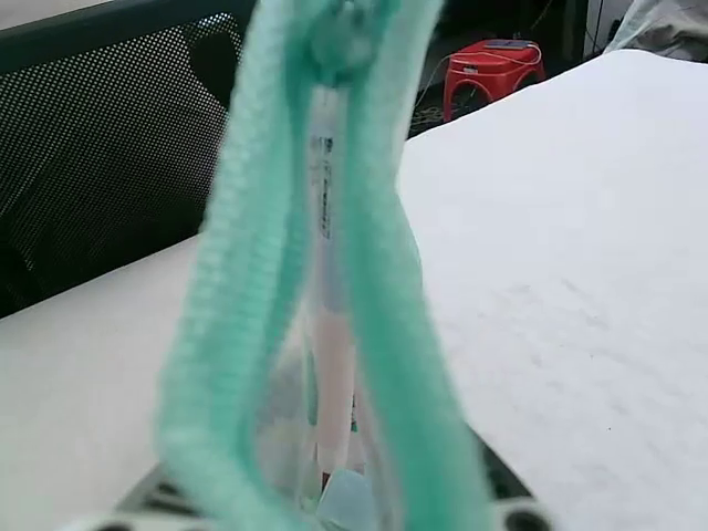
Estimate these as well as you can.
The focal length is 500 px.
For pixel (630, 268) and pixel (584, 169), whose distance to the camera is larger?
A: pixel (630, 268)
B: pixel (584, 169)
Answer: B: pixel (584, 169)
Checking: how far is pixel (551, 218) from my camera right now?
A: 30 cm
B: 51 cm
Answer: A: 30 cm
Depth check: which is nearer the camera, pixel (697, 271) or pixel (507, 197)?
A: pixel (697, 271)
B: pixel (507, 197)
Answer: A: pixel (697, 271)
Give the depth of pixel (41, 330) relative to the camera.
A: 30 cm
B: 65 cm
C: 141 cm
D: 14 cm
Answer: A: 30 cm
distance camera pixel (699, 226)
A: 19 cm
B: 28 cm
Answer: B: 28 cm
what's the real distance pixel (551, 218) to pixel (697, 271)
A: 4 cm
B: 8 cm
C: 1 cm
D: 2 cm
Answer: B: 8 cm
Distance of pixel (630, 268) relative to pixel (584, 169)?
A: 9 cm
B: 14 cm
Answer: A: 9 cm
